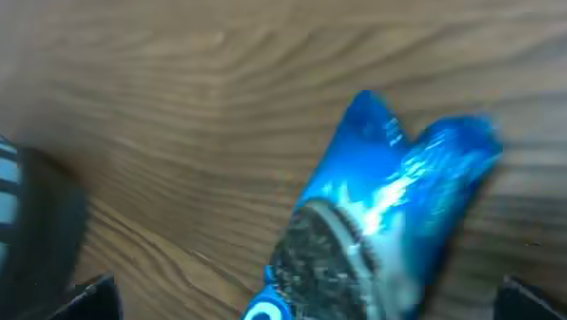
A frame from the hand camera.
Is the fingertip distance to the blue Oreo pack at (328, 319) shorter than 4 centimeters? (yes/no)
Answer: yes
